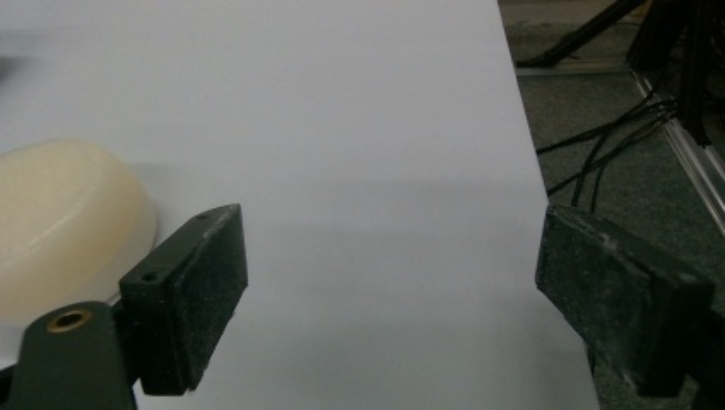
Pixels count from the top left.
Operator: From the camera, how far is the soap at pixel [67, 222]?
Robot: approx. 11.4 centimeters
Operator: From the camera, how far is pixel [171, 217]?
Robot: approx. 15.2 centimeters
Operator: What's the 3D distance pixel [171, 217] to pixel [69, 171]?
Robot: approx. 3.8 centimeters
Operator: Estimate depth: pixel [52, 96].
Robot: approx. 22.7 centimeters
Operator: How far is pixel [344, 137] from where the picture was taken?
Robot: approx. 17.0 centimeters
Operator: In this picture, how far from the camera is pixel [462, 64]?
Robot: approx. 19.3 centimeters
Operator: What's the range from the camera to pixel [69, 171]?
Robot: approx. 12.7 centimeters
